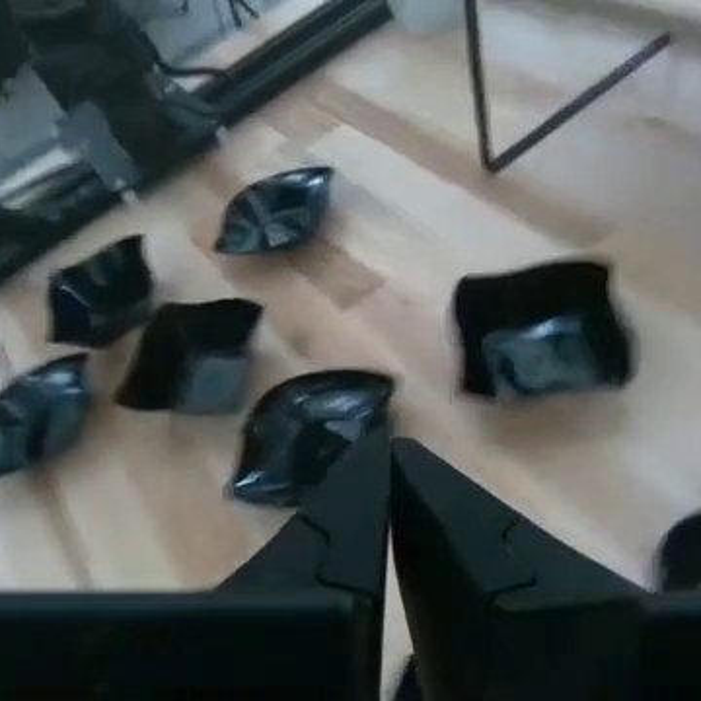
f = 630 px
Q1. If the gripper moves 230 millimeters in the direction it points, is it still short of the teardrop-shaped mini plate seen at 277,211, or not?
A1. yes

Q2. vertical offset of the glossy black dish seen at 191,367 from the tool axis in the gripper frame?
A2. 102 millimeters down

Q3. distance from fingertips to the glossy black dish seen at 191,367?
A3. approximately 331 millimeters

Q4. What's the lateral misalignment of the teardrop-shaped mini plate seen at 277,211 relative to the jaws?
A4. 49 millimeters left

